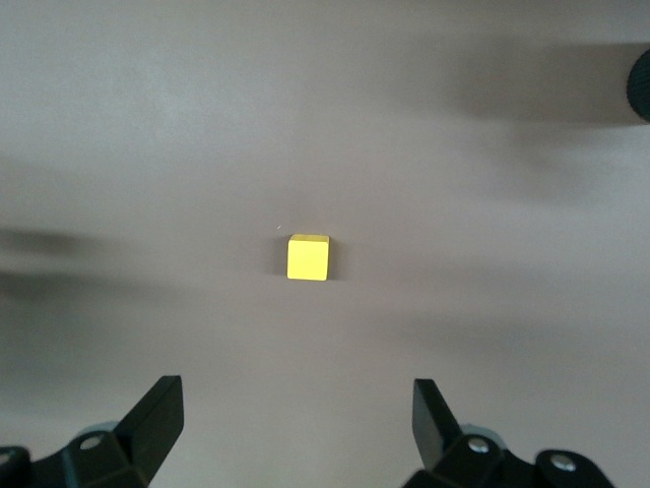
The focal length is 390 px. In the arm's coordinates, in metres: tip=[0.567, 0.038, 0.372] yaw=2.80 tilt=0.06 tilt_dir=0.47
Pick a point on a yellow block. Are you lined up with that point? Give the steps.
Yellow block: pixel (308, 257)
Spot straight below the gripper: (327, 251)
Error right in the picture: about -0.024 m
Error up in the picture: about -0.007 m
Picture right, in the arm's axes = (cos(yaw), sin(yaw)) = (cos(2.80), sin(2.80)) = (-0.942, 0.335)
Picture up, in the arm's axes = (-sin(yaw), cos(yaw)) = (-0.335, -0.942)
Move = error right * picture right + error up * picture up = -0.024 * (-0.942, 0.335) + (-0.007) * (-0.335, -0.942) = (0.025, -0.001) m
Target = tip + move = (0.567, 0.038) + (0.025, -0.001) = (0.592, 0.037) m
Length of the move = sqrt(0.025^2 + (-0.001)^2) = 0.025 m
Lined up (within 0.02 m)? 0.025 >= 0.02, so no
